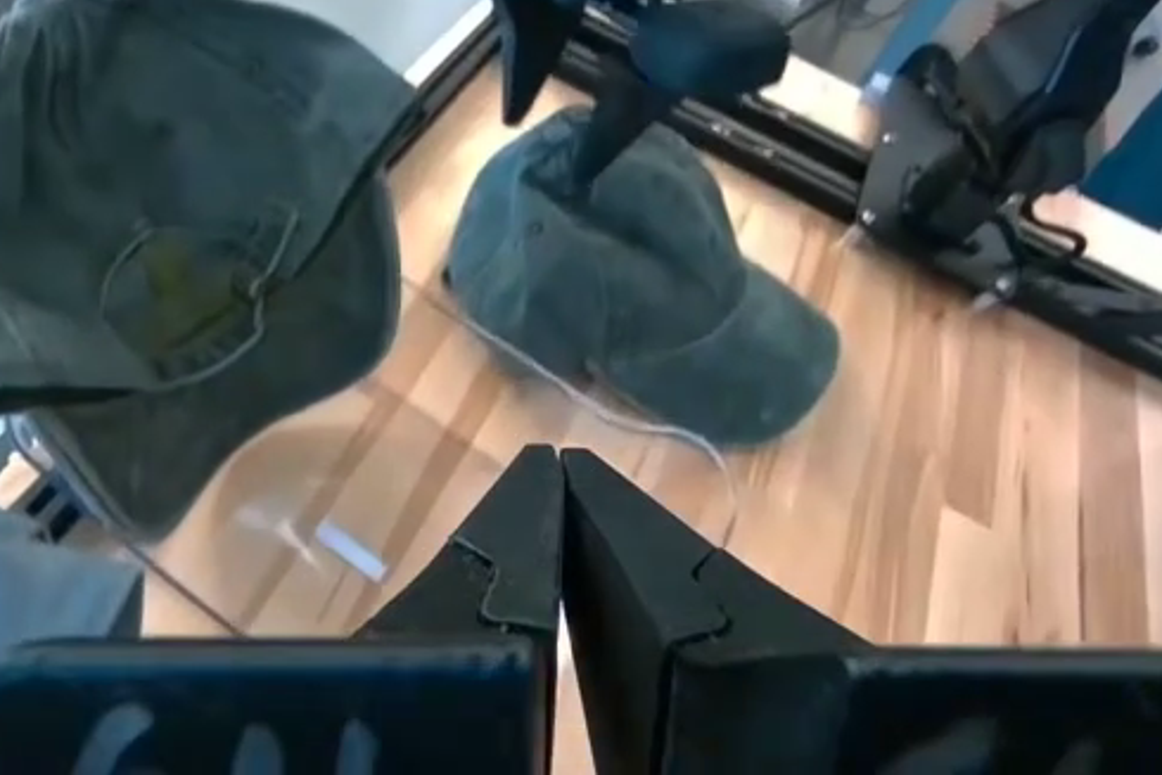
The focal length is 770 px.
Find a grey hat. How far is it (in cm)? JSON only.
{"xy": [608, 280], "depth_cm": 41.2}
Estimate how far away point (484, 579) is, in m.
0.067
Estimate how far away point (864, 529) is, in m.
0.451
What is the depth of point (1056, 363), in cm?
56.3
